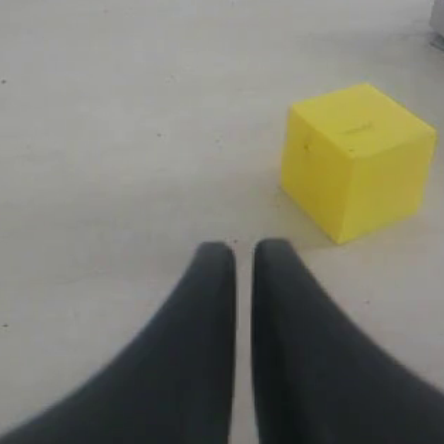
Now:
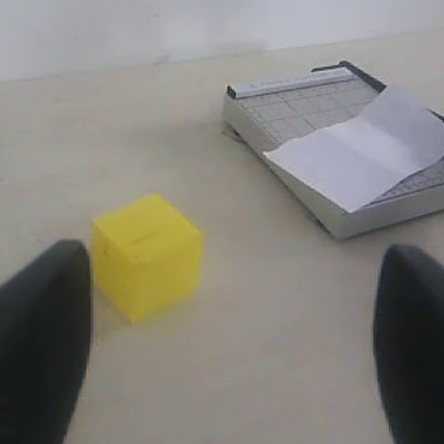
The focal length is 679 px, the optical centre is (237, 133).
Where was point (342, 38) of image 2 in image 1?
out of view
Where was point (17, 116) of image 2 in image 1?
[188, 17]
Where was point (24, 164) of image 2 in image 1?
[197, 63]
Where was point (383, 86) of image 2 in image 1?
out of view
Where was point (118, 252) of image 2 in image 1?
[326, 144]
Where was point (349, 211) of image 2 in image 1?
out of view
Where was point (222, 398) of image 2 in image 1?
out of view
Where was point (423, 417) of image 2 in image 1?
on the gripper
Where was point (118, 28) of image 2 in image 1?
out of view
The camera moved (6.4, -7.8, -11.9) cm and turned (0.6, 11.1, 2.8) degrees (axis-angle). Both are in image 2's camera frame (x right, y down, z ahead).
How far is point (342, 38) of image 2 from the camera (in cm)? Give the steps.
In image 1: out of view, so can't triangulate
Depth ~ 98.8 cm
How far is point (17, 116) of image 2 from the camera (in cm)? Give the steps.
In image 1: (188, 17)
Lens distortion: small
Corrected for the turn = (188, 17) rotated by (-0.6, -11.1, -2.8) degrees = (47, 26)
Parallax in y = 26 - 116 = -90 px
Pixels from centre = 26 - 133 = -107 px
Depth = (focal length * move down - pixels from centre * move ahead) / parallax = (679 * (-7.8) - (-107) * (-11.9)) / (-90) = (-5296.2 - 1273.3) / (-90) = -6569.5 / (-90) = 73.0 cm
